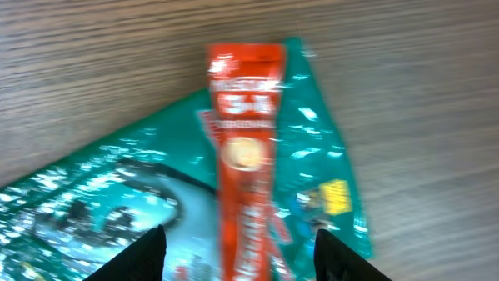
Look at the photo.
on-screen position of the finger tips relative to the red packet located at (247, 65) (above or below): below
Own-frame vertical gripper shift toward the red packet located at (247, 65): up
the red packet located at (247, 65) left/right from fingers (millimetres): 3 right
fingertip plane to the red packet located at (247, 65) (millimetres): 55
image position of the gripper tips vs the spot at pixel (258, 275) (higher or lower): higher
